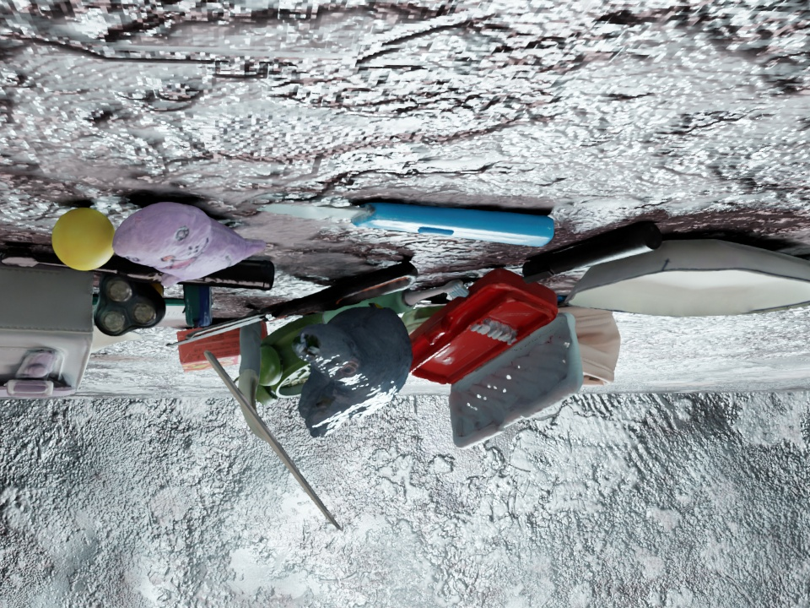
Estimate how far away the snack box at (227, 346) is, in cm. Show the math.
Opposite edges: (177, 346), (264, 337)
Physical size across the line of sight ≈ 11.4 cm
Apparent size = √((264 - 177)² + (346 - 337)²) = 87 px
Focal length ≈ 770 px
Depth = focal length · physical size / apparent size = 770 · 11.4 / 87 = 100.9 cm
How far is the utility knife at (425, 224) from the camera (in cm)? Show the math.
Opposite edges: (262, 206), (553, 232)
Physical size across the line of sight ≈ 19.2 cm
Apparent size = √((553 - 262)² + (232 - 206)²) = 292 px
Depth = focal length · physical size / apparent size = 770 · 19.2 / 292 = 50.6 cm
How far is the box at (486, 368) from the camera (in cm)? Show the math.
Opposite edges: (413, 375), (551, 290)
Physical size across the line of sight ≈ 15.8 cm
Apparent size = √((551 - 413)² + (375 - 290)²) = 162 px
Depth = focal length · physical size / apparent size = 770 · 15.8 / 162 = 75.1 cm
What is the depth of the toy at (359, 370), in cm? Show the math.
Opposite edges: (298, 400), (411, 344)
Physical size across the line of sight ≈ 12.5 cm
Apparent size = √((411 - 298)² + (400 - 344)²) = 126 px
Depth = focal length · physical size / apparent size = 770 · 12.5 / 126 = 76.4 cm
